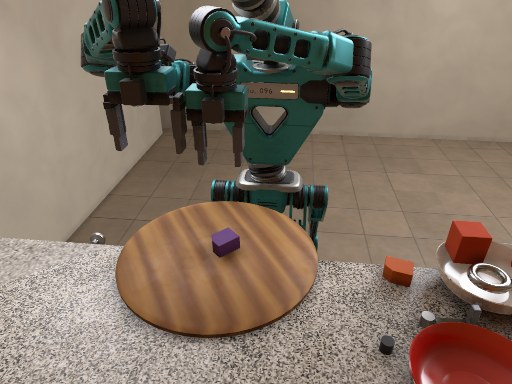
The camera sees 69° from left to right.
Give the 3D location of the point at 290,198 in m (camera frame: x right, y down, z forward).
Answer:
(0.113, 0.021, 1.220)

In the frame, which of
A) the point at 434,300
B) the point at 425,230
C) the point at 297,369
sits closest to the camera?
the point at 297,369

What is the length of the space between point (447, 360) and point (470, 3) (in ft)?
11.426

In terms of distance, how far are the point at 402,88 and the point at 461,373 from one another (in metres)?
3.392

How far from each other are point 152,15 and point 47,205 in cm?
187.9

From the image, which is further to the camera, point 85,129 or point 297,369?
point 85,129

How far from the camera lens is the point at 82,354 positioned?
561 mm

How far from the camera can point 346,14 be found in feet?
10.624

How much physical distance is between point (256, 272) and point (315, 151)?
285.0cm

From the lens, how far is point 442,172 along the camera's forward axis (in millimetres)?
3072

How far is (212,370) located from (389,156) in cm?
313.2

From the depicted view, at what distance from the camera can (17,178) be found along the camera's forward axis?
1832 mm

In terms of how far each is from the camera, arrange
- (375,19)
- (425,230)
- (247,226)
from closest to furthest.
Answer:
(247,226) → (425,230) → (375,19)

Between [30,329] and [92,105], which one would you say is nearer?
[30,329]

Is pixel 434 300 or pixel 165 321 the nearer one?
pixel 165 321

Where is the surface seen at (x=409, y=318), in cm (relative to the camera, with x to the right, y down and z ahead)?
(25.7, 21.1, 62.1)

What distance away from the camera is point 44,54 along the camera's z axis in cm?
197.7

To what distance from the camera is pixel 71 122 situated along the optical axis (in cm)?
225.0

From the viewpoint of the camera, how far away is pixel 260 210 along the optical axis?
879 millimetres

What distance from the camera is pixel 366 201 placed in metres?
2.671

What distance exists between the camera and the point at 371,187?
112.20 inches

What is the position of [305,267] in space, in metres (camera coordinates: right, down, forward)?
(0.094, 0.144, 0.707)

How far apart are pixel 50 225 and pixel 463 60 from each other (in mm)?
3528
